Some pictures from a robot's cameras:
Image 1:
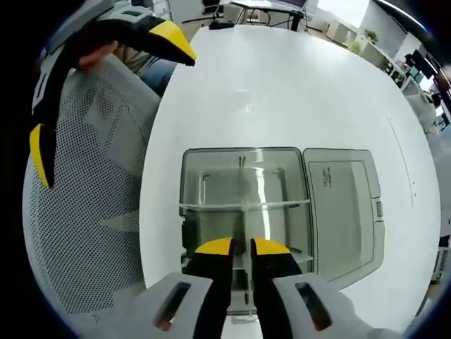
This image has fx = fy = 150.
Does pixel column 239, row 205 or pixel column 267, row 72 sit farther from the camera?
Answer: pixel column 267, row 72
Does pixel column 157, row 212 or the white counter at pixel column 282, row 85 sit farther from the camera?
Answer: the white counter at pixel column 282, row 85
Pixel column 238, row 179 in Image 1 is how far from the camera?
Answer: ~17.7 cm
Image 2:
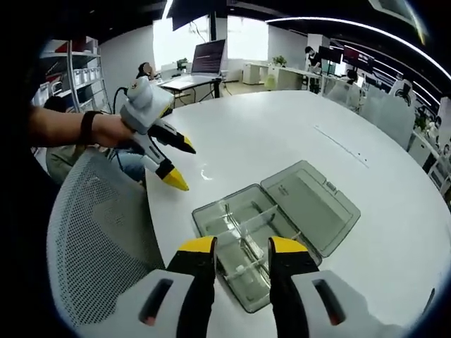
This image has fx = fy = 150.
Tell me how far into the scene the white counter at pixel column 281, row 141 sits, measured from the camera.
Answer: ~42.5 cm
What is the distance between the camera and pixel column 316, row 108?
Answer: ~68.8 cm
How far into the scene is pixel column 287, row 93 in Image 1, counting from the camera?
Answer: ~23.2 cm
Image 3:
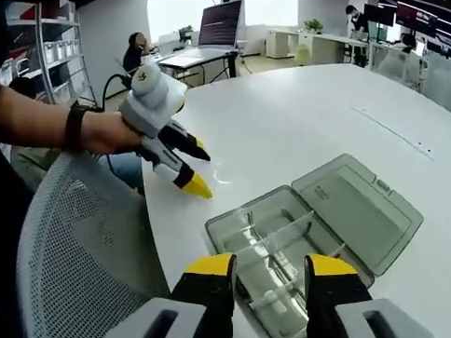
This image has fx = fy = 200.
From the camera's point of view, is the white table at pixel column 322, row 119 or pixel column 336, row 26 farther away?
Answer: pixel column 336, row 26
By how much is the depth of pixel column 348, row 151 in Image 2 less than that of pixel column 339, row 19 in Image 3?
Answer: 351.8 cm
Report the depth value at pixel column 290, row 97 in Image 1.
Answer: ~22.9 cm
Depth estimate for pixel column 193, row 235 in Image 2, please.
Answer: ~22.3 cm
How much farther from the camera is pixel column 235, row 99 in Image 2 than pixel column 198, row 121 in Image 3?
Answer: 21.9 cm
